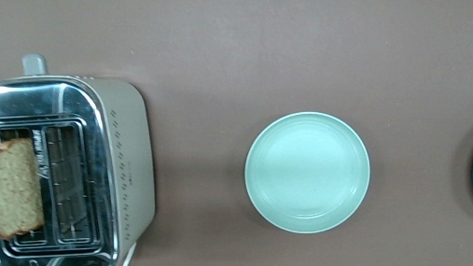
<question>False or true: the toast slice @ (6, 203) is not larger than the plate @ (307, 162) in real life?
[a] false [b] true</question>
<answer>[b]</answer>
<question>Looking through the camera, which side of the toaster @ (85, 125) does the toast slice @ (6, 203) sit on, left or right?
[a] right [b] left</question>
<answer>[b]</answer>
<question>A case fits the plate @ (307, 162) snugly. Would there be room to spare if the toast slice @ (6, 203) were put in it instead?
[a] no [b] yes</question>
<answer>[b]</answer>
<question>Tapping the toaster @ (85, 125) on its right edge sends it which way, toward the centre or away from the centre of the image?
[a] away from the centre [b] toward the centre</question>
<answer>[a]</answer>
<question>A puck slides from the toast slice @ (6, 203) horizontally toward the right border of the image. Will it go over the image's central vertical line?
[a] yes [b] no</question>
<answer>[a]</answer>
